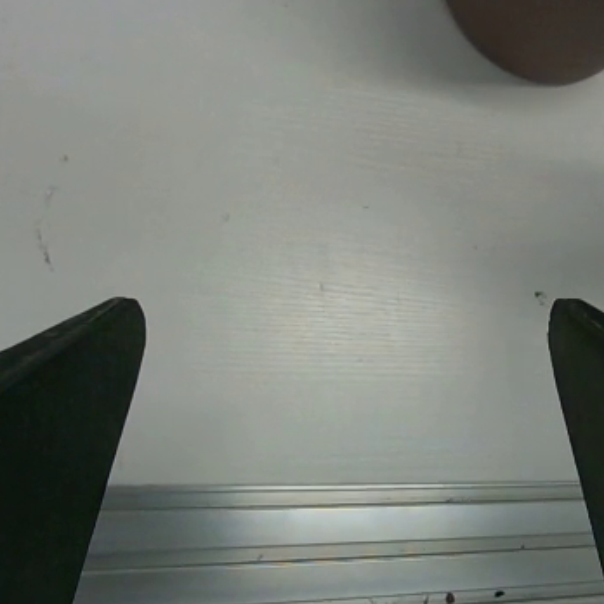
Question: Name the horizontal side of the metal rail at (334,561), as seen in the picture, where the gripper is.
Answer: Right

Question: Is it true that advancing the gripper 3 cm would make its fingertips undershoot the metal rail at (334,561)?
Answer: No

